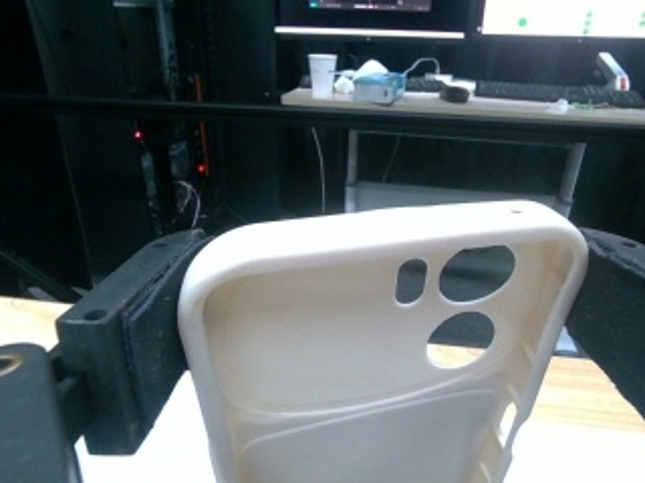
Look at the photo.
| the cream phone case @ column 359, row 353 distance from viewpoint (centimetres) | 8.9 |
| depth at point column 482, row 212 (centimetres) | 8.3 |
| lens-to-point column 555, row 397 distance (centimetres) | 33.0 |
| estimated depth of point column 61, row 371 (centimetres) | 7.1 |
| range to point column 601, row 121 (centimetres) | 88.4 |
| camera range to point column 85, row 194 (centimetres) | 135.0 |
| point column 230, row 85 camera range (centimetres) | 171.0 |
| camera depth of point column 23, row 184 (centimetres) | 131.7 |
